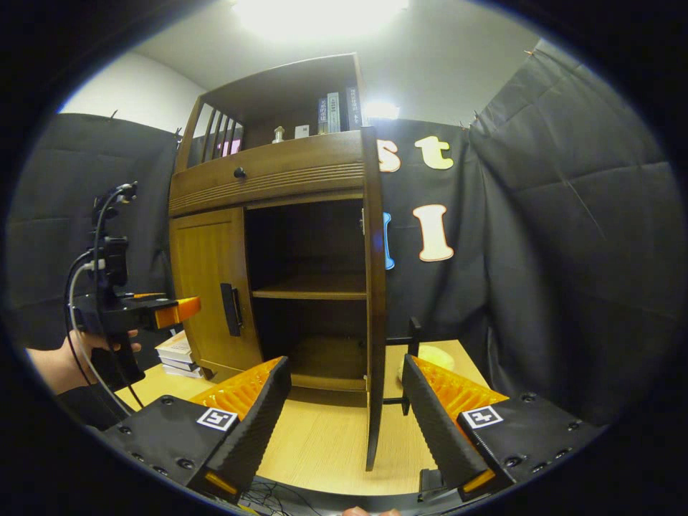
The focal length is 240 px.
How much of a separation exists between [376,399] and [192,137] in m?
0.932

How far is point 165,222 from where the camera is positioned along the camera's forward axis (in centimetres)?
115.5

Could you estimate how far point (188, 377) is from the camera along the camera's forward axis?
604mm

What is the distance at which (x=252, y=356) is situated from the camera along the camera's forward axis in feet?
1.760

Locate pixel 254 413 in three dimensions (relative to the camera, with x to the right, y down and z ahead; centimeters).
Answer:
(-4.1, 7.8, 7.4)

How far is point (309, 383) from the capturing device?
587 millimetres

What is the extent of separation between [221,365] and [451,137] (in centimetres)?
166.8

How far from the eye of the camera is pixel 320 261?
0.841 m

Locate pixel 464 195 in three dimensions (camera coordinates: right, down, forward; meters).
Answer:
(0.634, -0.380, 1.058)

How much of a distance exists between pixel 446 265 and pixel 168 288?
1.639m

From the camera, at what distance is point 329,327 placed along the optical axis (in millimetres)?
912

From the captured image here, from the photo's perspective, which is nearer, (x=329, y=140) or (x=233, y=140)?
(x=329, y=140)

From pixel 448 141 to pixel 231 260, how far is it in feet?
4.352

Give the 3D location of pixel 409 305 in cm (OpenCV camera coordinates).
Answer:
(32.8, 26.9, 109.2)

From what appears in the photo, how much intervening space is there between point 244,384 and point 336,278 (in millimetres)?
570

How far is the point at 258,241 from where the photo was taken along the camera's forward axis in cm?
58.1

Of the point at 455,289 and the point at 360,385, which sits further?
the point at 455,289

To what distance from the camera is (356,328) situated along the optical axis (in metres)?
0.910

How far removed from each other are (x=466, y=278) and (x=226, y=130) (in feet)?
4.618

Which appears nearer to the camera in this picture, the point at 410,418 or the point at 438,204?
the point at 410,418

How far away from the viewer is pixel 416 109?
1.127 meters
